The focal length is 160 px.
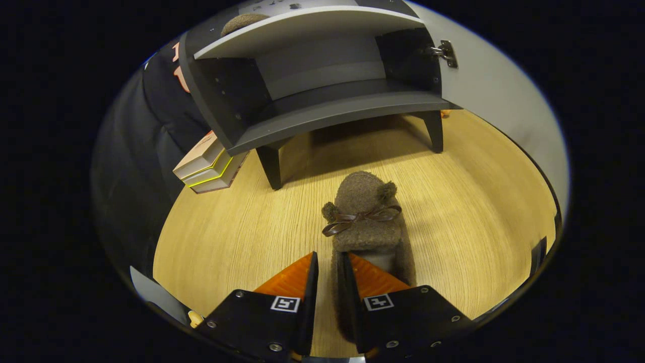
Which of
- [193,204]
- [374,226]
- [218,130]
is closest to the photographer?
[374,226]

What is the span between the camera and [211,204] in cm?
31.9

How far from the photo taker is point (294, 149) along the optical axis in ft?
1.274

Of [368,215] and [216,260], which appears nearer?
[368,215]

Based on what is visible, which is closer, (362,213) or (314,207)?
(362,213)

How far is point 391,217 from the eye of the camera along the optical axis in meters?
0.136

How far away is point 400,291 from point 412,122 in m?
0.441

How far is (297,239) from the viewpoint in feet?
0.679

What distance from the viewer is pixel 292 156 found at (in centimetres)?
36.9

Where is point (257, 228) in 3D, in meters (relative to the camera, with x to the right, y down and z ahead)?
(-0.111, 0.073, 0.237)

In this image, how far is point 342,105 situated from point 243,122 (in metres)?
0.160

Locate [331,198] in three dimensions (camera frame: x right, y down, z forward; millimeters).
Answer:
(7, 18, 248)

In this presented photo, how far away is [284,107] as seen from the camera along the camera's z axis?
0.272 metres

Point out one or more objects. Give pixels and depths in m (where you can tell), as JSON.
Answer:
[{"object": "wooden worktop", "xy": [242, 227], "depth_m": 0.245}, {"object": "shoe cabinet", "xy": [322, 108], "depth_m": 0.209}, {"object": "brown plush slipper", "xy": [368, 222], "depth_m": 0.139}, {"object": "cabinet door", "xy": [497, 101]}]

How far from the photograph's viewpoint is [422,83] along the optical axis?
0.215 meters

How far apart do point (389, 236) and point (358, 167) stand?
0.180 metres

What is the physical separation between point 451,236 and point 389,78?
44.5 centimetres

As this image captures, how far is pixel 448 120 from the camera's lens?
13.89 inches
